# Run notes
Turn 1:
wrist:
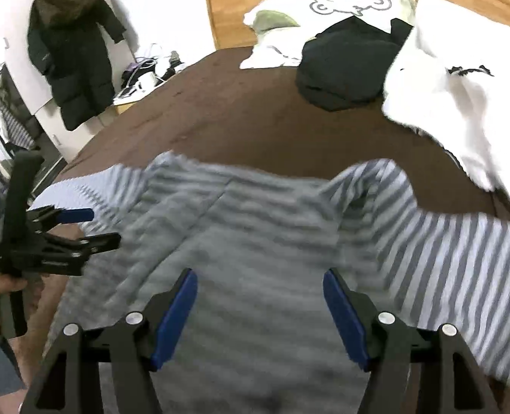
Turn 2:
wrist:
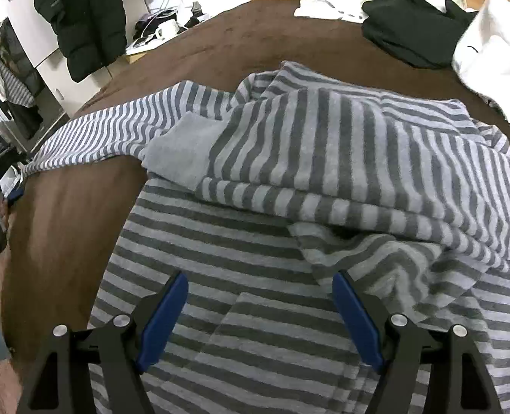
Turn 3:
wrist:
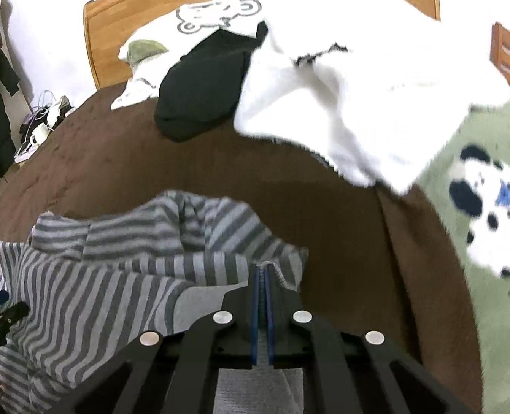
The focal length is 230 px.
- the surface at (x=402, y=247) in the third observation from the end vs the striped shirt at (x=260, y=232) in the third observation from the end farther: The striped shirt at (x=260, y=232) in the third observation from the end
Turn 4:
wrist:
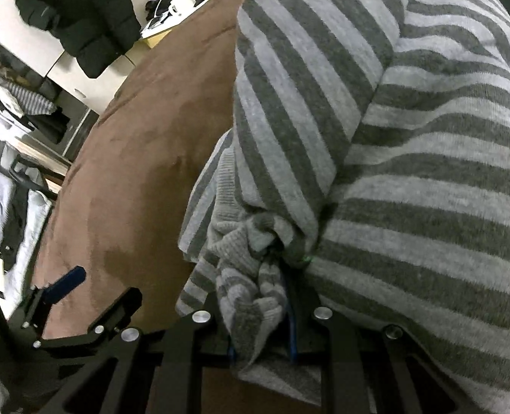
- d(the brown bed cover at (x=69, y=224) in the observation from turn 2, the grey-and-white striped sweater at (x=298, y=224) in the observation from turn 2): 28.0 centimetres
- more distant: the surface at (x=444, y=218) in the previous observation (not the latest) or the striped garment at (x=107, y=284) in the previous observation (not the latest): The striped garment at (x=107, y=284) in the previous observation (not the latest)
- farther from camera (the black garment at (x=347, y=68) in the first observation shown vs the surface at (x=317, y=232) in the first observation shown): The black garment at (x=347, y=68) in the first observation shown
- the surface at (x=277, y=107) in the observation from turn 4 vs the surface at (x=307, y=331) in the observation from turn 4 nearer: The surface at (x=307, y=331) in the observation from turn 4
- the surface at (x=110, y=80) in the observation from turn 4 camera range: 104.8 centimetres
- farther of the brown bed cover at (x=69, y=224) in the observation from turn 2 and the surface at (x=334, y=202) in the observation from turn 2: The brown bed cover at (x=69, y=224) in the observation from turn 2
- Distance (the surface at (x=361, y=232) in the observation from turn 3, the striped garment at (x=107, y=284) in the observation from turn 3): 26.7 centimetres
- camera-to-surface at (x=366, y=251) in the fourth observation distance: 8.8 centimetres
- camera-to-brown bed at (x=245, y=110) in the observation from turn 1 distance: 46.7 centimetres
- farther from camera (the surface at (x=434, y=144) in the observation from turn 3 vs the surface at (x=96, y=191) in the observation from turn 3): The surface at (x=96, y=191) in the observation from turn 3
